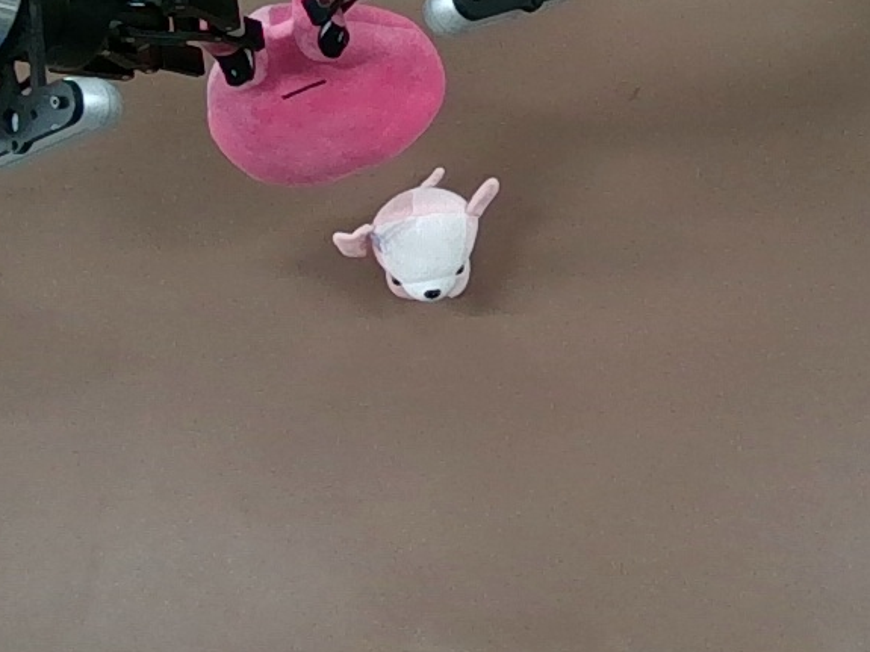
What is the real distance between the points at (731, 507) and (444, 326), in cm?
35.8
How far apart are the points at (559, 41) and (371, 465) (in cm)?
55.1
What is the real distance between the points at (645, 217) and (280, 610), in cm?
57.1
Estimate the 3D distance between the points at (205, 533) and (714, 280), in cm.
60.5
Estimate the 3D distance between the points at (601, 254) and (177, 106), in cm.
53.8
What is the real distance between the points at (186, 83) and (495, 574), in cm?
67.8
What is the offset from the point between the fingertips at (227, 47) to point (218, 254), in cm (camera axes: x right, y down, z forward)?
-13.2, 16.1, 42.6
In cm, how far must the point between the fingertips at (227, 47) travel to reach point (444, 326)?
47.4
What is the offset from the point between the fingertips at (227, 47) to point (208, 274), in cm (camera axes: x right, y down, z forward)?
-14.2, 18.3, 41.7
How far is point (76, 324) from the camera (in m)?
1.110
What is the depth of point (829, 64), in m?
1.205
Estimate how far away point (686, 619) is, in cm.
98.8
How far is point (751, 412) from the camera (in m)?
1.061
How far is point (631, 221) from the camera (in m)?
1.141
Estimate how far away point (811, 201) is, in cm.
114.7
